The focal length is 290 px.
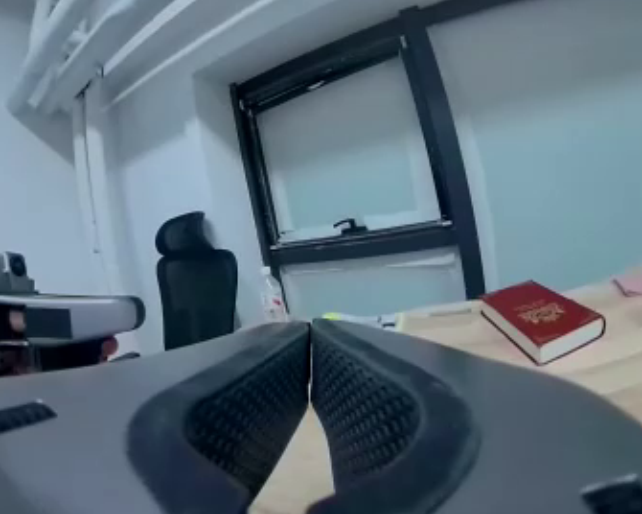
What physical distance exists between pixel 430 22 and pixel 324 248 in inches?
43.23

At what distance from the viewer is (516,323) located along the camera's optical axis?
59.1cm

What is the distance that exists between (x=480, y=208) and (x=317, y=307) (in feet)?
2.998

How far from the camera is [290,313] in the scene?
5.293ft

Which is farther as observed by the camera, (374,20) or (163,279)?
(163,279)

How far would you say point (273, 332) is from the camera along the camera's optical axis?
112mm

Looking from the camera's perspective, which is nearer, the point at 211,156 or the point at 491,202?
the point at 491,202

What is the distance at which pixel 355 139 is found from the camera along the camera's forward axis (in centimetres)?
118.2

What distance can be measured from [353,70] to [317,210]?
2.200 ft

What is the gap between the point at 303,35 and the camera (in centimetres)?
93.0

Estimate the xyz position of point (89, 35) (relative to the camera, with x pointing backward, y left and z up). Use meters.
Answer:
(-0.783, 1.023, 0.882)

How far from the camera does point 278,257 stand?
147.0 cm

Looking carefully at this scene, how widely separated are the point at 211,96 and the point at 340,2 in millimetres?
738

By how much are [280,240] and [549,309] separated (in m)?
1.158

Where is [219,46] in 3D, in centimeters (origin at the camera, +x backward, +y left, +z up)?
(-95.4, 43.6, 86.0)

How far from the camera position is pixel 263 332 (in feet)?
0.364

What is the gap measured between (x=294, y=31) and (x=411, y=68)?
1.636 ft

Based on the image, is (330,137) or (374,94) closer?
(374,94)

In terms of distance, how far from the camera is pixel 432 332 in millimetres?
763

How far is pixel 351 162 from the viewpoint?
122.8cm

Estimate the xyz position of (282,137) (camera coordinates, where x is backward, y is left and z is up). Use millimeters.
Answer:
(-1314, 190, 579)
